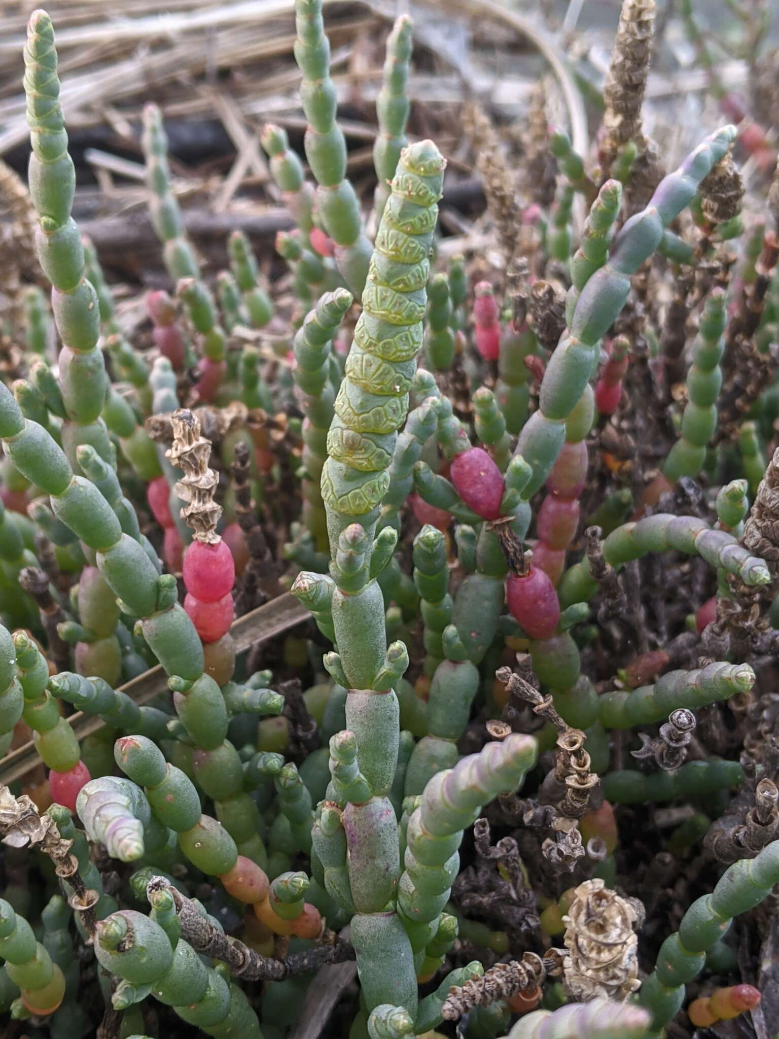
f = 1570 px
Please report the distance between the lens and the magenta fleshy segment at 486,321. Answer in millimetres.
~218 millimetres
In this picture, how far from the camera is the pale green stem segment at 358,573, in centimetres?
~15.5 centimetres
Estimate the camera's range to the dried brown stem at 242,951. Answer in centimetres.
~16.9 centimetres
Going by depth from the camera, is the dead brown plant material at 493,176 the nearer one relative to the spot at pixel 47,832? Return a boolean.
False
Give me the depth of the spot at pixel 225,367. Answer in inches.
~9.7 inches
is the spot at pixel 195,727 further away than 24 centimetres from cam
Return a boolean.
False
